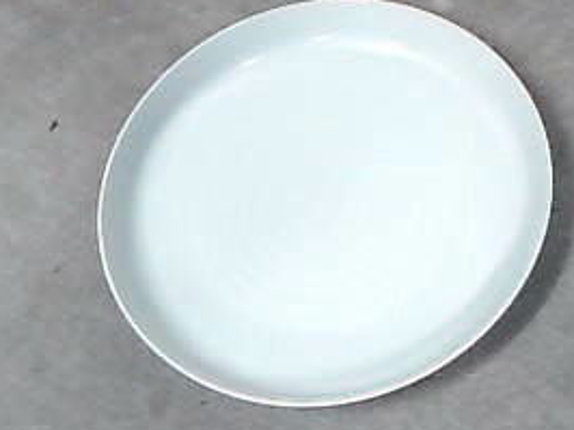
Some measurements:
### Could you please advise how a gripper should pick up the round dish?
Grip it gently by its raised rim and keep it level while lifting.

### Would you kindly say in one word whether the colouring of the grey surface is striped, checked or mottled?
Mottled

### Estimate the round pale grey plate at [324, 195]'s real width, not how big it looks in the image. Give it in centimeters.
Around 18.6 cm.

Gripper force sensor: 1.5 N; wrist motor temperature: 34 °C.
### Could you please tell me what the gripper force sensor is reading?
The gripper force sensor is reading 1.5 N.

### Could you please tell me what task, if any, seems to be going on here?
No task is clearly under way, as the photo just shows an empty dish resting on a grey surface.

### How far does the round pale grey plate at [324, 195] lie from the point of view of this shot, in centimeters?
Around 40.8 cm.

